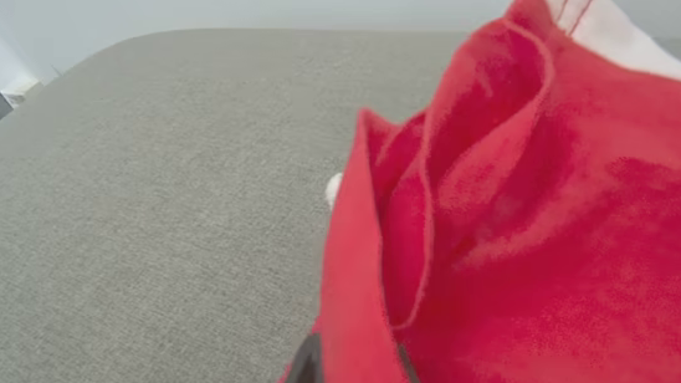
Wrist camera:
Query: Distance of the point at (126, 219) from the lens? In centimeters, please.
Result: 32.9 cm
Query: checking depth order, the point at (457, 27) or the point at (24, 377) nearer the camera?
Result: The point at (24, 377)
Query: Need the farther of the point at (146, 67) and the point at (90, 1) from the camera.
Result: The point at (90, 1)
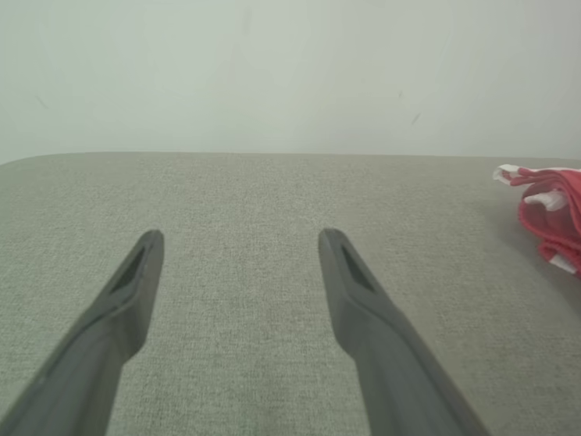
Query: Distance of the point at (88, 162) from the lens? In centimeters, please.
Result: 40.6 cm
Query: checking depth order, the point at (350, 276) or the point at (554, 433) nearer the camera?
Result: The point at (350, 276)
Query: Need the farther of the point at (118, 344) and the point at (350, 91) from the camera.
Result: The point at (350, 91)
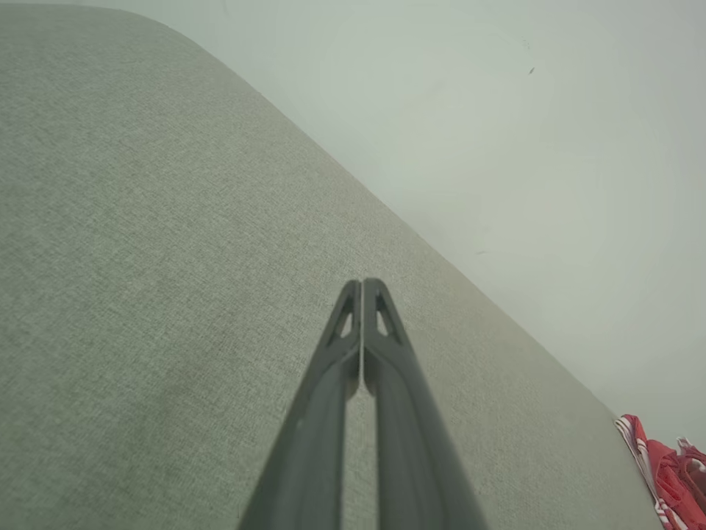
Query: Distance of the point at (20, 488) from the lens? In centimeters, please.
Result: 11.2 cm
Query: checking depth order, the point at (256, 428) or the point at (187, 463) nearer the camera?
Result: The point at (187, 463)
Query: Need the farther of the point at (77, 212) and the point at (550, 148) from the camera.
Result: The point at (550, 148)
